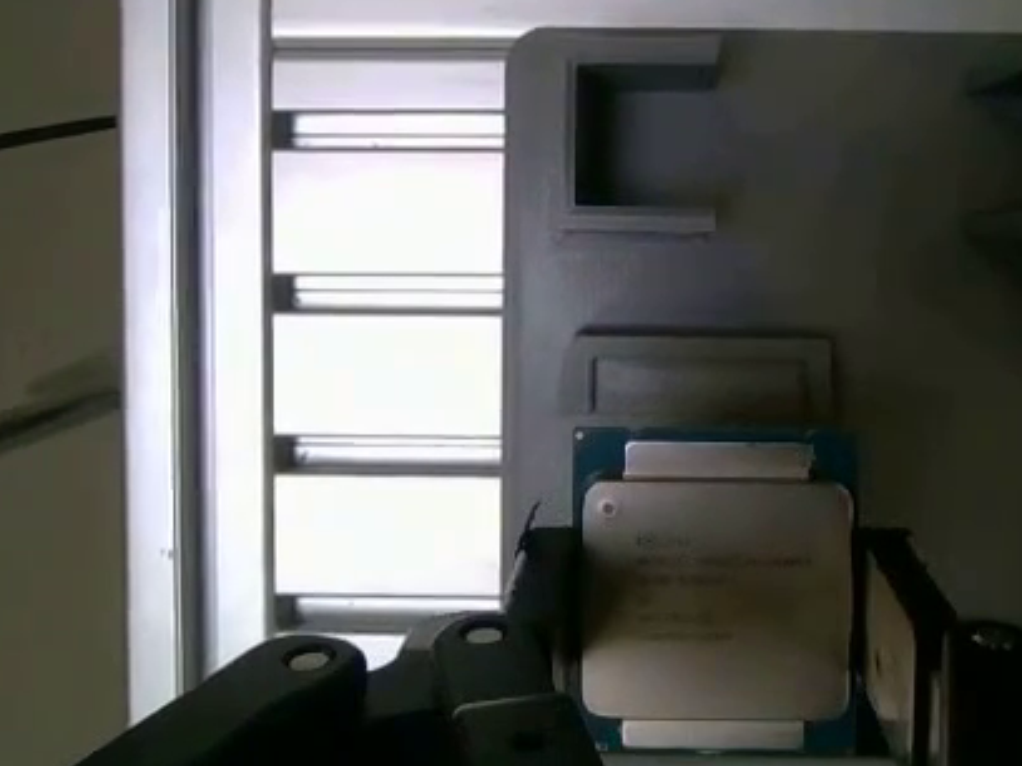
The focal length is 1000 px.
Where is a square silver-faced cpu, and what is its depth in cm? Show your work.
Location: (716, 606)
Opposite edges: (583, 612), (852, 612)
Apparent span = 852 - 583 = 269 px
Actual span ≈ 4.2 cm
Distance from the camera = focal length · actual span / apparent span = 1000 · 4.2 / 269 = 15.6 cm
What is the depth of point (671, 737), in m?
0.155
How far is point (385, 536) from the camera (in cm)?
24.3
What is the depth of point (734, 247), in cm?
23.2
